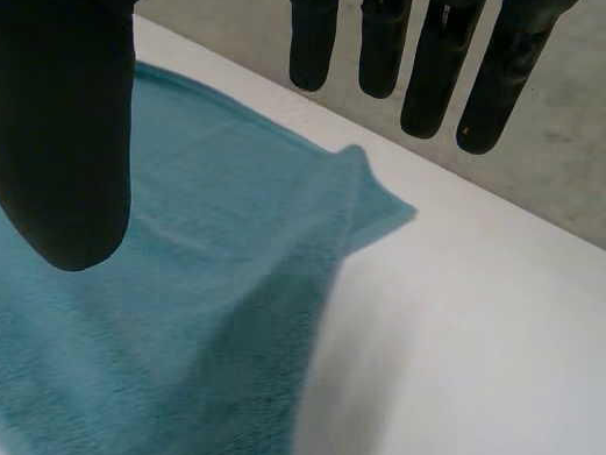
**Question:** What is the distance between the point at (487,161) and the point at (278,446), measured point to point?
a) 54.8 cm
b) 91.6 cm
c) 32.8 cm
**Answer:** a

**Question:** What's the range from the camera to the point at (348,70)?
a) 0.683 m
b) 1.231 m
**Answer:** a

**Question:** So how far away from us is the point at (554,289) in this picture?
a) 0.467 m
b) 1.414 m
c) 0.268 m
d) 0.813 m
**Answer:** a

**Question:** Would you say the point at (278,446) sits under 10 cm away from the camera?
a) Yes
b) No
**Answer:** b

